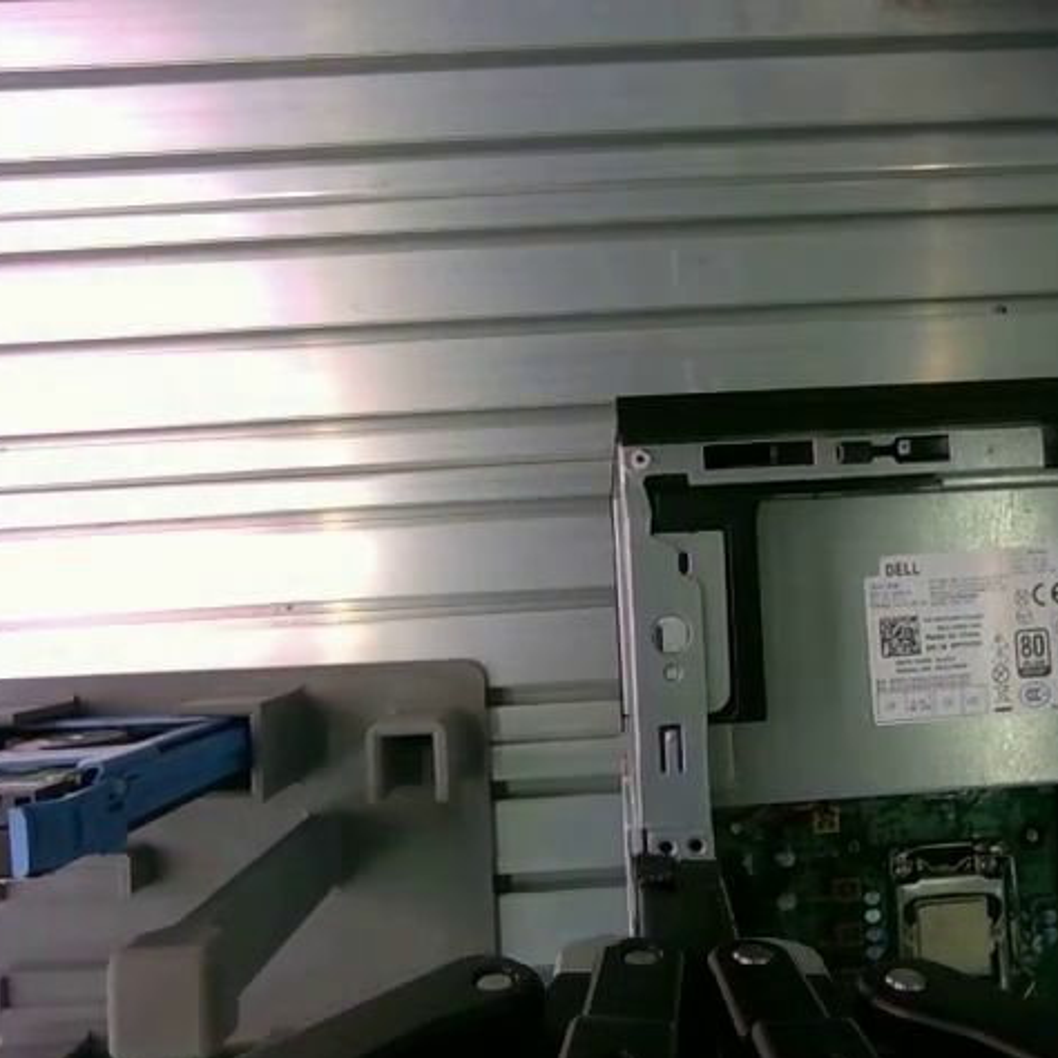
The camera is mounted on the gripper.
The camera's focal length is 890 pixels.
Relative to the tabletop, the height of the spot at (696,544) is 6.7 in.
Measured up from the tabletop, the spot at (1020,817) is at 0.6 in.
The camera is 14.9 in above the tabletop.
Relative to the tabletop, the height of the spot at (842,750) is 6.2 in.
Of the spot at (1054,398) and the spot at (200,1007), the spot at (200,1007) is lower.
